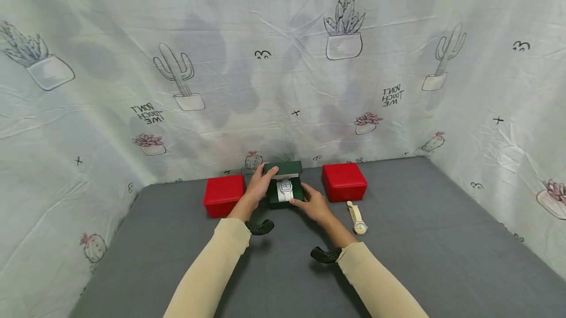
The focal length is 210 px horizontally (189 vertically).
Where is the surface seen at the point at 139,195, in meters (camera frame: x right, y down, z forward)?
(-0.458, 0.128, 0.647)

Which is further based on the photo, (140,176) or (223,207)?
(140,176)

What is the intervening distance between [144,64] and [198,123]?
17.2cm

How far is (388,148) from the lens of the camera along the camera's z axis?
2.290ft

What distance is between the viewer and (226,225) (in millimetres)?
418

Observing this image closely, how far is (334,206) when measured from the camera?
59.7 centimetres

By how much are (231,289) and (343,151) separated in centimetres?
52.5

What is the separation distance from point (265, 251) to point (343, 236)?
0.193 meters

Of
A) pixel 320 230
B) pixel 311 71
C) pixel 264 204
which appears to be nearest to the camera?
pixel 311 71

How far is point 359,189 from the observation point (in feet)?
1.894

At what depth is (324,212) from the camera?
0.491 metres

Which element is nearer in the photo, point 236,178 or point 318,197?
point 318,197

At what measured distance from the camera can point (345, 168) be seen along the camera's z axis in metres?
0.618

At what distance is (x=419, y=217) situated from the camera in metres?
0.552

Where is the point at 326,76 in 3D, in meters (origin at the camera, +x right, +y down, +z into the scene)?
(0.096, -0.220, 0.491)

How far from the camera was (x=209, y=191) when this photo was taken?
559 mm

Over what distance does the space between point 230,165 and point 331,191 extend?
0.335m

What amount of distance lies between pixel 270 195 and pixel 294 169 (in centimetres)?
10.9

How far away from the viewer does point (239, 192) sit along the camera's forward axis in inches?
22.45

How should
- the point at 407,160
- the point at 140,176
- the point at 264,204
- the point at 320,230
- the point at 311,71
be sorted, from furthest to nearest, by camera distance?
1. the point at 407,160
2. the point at 140,176
3. the point at 264,204
4. the point at 320,230
5. the point at 311,71

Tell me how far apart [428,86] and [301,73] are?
13.46 inches

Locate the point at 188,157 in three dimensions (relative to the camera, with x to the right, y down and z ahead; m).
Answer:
(-0.298, -0.007, 0.628)

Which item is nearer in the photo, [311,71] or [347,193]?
[311,71]
